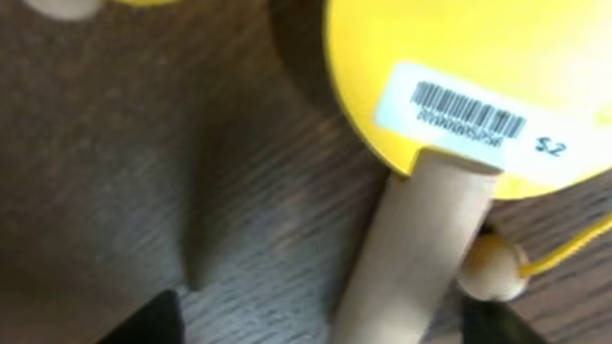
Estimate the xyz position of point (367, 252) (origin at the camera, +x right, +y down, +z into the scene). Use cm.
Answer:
(1.0, 1.3, 8.1)

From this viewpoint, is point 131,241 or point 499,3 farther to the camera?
point 131,241

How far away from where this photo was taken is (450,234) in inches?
2.75

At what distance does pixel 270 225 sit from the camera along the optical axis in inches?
3.62

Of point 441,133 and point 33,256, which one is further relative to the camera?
point 33,256

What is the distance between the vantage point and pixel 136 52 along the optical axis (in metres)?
0.076

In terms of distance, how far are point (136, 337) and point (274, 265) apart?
1.18 inches

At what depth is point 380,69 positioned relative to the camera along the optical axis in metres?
0.061

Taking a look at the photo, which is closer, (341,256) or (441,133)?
(441,133)

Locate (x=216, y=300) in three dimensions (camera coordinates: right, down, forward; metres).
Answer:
(-0.019, 0.027, 0.103)

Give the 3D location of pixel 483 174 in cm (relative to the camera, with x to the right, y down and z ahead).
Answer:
(2.4, 0.0, 6.5)

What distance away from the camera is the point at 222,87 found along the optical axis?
78 millimetres

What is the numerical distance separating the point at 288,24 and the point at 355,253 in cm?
4.5

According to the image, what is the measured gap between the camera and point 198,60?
0.076 metres

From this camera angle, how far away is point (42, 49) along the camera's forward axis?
0.077 metres

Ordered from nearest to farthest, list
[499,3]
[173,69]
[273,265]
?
[499,3], [173,69], [273,265]

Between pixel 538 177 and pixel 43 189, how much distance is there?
0.086m

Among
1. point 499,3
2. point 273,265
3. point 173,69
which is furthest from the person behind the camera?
point 273,265

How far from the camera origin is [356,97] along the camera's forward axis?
0.064m

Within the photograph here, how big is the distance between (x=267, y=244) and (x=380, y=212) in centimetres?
2.6

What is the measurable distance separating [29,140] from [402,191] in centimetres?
6.6

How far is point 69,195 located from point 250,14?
0.167ft

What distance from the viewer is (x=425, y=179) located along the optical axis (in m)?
0.067
